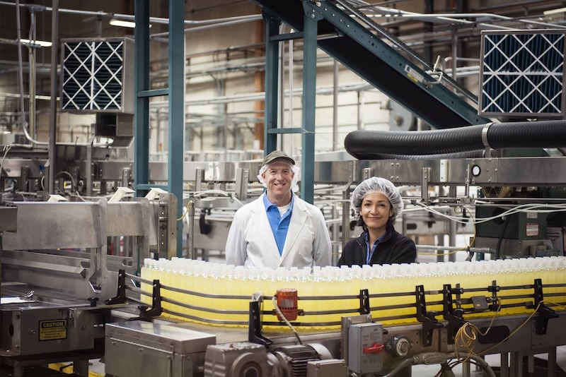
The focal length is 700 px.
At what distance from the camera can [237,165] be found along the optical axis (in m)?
5.13

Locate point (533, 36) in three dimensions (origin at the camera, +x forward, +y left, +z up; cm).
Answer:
(391, -140, 85)

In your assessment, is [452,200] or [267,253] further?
[452,200]

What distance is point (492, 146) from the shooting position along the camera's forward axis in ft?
12.0

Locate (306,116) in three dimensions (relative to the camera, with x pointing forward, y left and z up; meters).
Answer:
(4.18, -0.14, 0.43)

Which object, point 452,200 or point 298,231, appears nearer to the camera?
point 298,231

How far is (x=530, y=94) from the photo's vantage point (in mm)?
3930

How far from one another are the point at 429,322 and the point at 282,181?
113cm

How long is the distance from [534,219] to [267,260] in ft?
5.50

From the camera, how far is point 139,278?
90.1 inches

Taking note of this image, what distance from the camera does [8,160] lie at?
18.2 ft

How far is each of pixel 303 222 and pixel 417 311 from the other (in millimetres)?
1042

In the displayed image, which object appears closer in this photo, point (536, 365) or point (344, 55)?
point (536, 365)

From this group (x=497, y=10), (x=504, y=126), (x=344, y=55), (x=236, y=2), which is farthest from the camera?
(x=236, y=2)

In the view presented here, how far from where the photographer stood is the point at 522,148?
3787 mm

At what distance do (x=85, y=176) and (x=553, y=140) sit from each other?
354 cm

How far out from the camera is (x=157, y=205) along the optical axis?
99.6 inches

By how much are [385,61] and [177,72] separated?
1.72 metres

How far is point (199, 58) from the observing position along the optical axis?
44.8ft

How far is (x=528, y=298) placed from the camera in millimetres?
2428

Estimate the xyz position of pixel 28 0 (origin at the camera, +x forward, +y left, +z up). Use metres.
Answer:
(9.37, 3.39, 2.51)

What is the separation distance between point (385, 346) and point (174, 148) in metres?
1.91

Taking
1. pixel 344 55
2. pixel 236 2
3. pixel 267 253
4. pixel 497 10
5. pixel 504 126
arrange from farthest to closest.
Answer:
1. pixel 236 2
2. pixel 497 10
3. pixel 344 55
4. pixel 504 126
5. pixel 267 253
